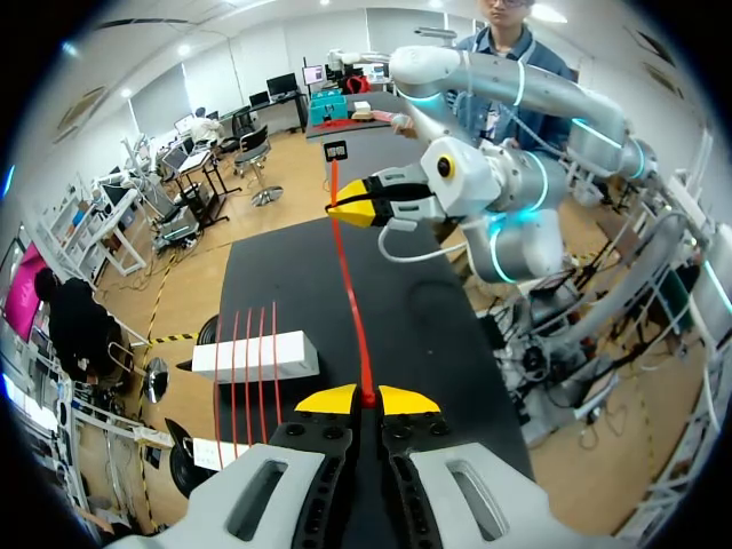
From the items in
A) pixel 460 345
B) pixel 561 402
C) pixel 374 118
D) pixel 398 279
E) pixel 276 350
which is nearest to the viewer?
pixel 276 350

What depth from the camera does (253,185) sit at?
102.70 inches

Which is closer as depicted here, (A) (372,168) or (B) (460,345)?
(B) (460,345)

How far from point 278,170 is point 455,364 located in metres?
3.141

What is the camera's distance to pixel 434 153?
0.784 feet

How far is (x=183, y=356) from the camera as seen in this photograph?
1.341m

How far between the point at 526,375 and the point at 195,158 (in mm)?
3119

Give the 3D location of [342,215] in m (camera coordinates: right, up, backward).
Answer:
(-0.030, 0.070, -0.245)

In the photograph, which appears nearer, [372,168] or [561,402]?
[561,402]

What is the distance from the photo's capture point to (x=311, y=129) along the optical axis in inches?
57.77

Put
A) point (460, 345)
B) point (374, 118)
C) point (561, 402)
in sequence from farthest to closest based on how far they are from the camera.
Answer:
point (374, 118), point (561, 402), point (460, 345)

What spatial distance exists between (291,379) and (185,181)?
4.604 metres

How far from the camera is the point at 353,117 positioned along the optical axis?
1.463 metres

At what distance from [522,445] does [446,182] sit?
0.539 m

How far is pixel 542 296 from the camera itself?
3.388 ft

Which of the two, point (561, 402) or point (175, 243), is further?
point (175, 243)

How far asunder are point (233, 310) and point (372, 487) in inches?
22.79

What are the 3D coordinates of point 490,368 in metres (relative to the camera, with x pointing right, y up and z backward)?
(0.271, -0.196, -0.482)

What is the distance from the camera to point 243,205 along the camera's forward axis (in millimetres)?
2372

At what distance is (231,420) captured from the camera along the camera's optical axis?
1.414 ft

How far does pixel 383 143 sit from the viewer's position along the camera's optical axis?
152.0 cm

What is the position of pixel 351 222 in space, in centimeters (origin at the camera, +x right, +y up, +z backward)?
(-2.1, 6.5, -25.4)

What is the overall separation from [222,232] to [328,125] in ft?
4.968
